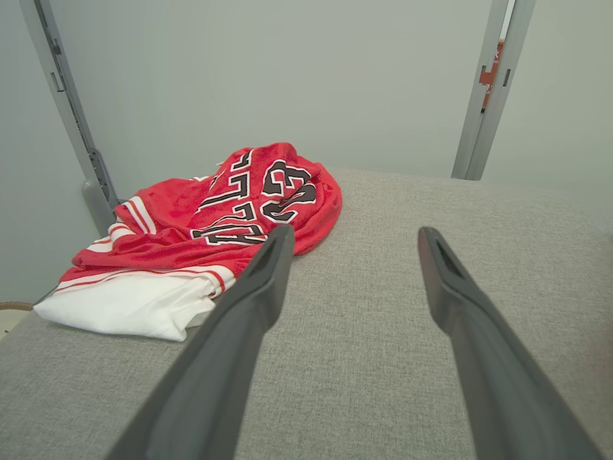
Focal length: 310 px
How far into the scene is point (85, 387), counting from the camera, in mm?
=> 211 mm
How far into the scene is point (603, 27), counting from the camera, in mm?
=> 501 mm
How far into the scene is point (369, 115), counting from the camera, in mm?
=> 697 mm
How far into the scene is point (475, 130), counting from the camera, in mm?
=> 663 mm
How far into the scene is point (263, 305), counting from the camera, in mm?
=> 82 mm
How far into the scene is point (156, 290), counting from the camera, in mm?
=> 249 mm
